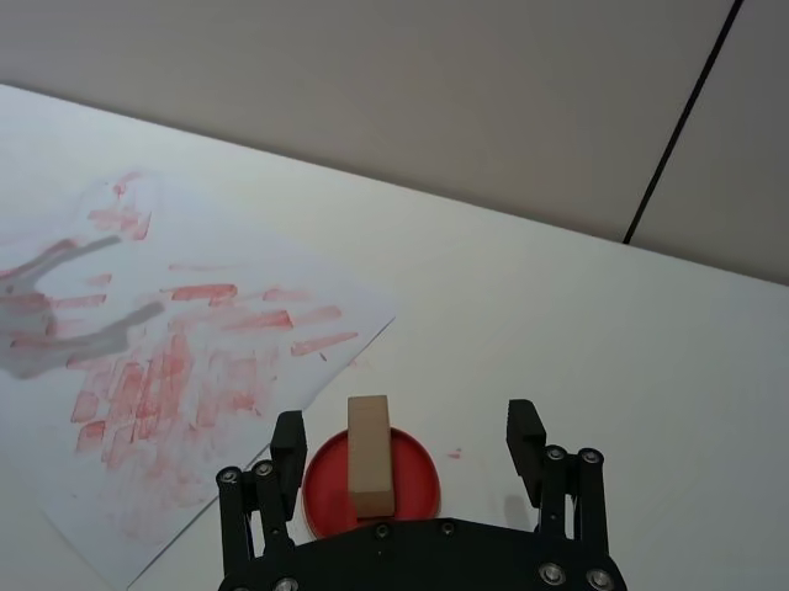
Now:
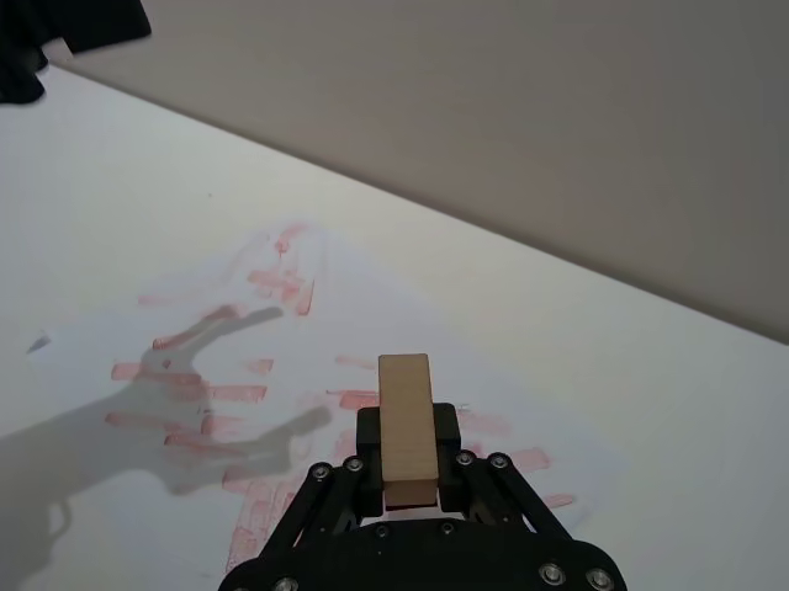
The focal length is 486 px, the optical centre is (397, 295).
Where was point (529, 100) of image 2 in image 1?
[314, 42]
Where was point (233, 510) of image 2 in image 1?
[77, 382]
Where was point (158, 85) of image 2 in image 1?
out of view
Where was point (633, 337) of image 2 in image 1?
[417, 225]
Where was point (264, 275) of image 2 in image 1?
[102, 213]
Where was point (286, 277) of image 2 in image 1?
[123, 212]
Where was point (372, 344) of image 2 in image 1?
[202, 252]
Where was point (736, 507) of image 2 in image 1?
[478, 323]
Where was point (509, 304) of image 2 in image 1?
[320, 212]
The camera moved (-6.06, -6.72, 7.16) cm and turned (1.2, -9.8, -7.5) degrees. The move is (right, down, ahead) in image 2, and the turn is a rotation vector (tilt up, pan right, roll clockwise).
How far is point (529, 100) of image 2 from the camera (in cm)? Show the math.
In image 1: (314, 42)
Lens distortion: small
With the camera's turn undone = (314, 42) rotated by (-1.2, 9.8, 7.5) degrees = (430, 54)
Disparity in x = 430 - 529 = -99 px
Pixels from centre = 430 - 397 = 33 px
Depth = (focal length * move right - pixels from centre * move ahead) / disparity = (486 * (-6.06) - 33 * 7.16) / (-99) = (-2945.16 - 236.28) / (-99) = -3181.44 / (-99) = 32.1 cm
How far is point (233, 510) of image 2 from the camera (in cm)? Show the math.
In image 1: (77, 382)
Lens distortion: small
With the camera's turn undone = (77, 382) rotated by (-1.2, 9.8, 7.5) degrees = (176, 350)
Disparity in y = 350 - 510 = -160 px
Pixels from centre = 350 - 295 = 55 px
Depth = (focal length * move down - pixels from centre * move ahead) / disparity = (486 * (-6.72) - 55 * 7.16) / (-160) = (-3265.92 - 393.8) / (-160) = -3659.72 / (-160) = 22.9 cm
